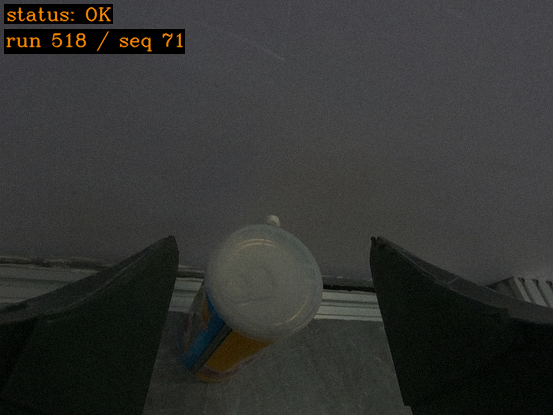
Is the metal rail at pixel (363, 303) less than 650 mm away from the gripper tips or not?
yep

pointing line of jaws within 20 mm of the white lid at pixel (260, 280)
nope

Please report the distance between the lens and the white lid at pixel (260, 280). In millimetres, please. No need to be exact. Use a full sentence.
Relative to the camera, the white lid at pixel (260, 280) sits at a depth of 181 mm.

